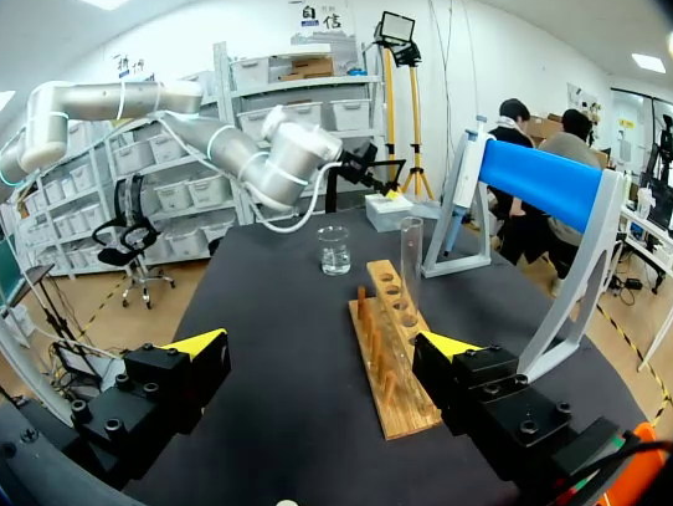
### Could you tell me how far apart the rack at 390,362 and point 129,185 really are?
[1] 3.94 m [2] 2.13 m
2

### I'd like the distance from the camera to the rack at 390,362.
[1] 2.92 m [2] 0.64 m [3] 1.36 m [4] 0.30 m
4

### Figure out whether point 198,73 or the tube at 411,248 is nearer the camera.
[1] the tube at 411,248 [2] point 198,73
1

### What's the spatial distance between point 198,73 and the tube at 411,248?
[1] 2.07 m [2] 3.45 m
1

### Distance, point 349,153 to point 342,294?
[1] 0.24 m [2] 0.35 m
2

### Could you tell me how far apart point 167,164 and point 159,331 really are?
[1] 1.26 m [2] 2.56 m
1

### How far from the camera would you say point 167,164 is?
[1] 2.71 m [2] 4.43 m [3] 1.66 m
3

